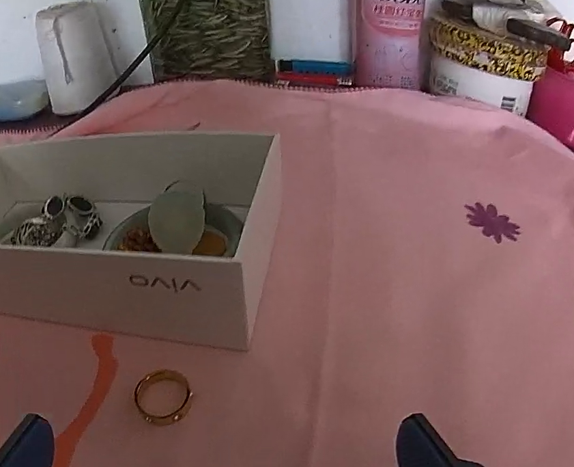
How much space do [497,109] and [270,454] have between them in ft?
0.996

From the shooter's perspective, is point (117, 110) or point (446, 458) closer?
point (446, 458)

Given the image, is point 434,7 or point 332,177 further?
point 434,7

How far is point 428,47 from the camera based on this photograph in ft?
1.103

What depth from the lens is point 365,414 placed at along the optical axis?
13.5 cm

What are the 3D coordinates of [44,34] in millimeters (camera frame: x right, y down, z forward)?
(-220, -204, 324)

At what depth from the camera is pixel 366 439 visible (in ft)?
0.420

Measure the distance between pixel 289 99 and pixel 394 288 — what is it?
7.70 inches

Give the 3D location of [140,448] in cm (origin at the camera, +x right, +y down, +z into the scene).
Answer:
(-4.9, 7.3, 12.4)

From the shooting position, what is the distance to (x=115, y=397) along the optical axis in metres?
0.139

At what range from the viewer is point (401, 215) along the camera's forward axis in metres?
0.223

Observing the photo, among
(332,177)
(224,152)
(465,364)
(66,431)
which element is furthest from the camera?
(332,177)

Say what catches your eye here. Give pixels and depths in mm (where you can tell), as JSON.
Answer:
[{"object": "gold ring", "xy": [163, 396]}, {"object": "white box", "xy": [91, 282], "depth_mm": 143}, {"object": "pink cloth", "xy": [433, 334], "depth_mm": 162}]

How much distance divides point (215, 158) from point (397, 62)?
0.212m

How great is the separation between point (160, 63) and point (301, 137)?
0.157m

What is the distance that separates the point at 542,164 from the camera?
0.866ft

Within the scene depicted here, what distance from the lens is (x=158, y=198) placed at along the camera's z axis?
193 millimetres

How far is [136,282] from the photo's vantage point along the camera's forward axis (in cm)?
14.0
